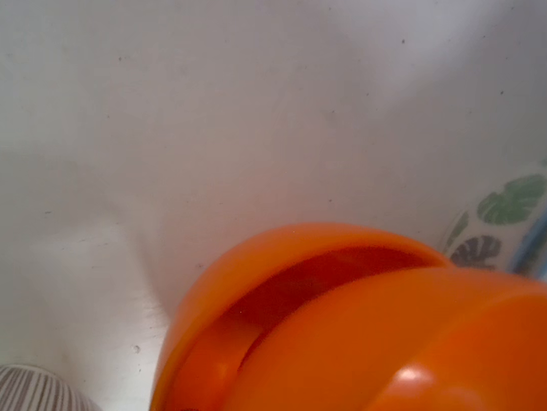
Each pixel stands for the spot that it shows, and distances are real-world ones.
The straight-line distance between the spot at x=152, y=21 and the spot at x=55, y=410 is 11.4 cm.
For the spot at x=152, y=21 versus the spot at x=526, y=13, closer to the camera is the spot at x=152, y=21.
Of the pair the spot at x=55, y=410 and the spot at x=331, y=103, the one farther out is the spot at x=331, y=103.
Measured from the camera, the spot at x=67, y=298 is 12.1 cm away.
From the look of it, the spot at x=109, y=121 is 11.1 cm from the camera.
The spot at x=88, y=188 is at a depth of 11.4 cm.
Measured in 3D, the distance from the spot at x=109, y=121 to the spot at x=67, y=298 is 6.7 cm.
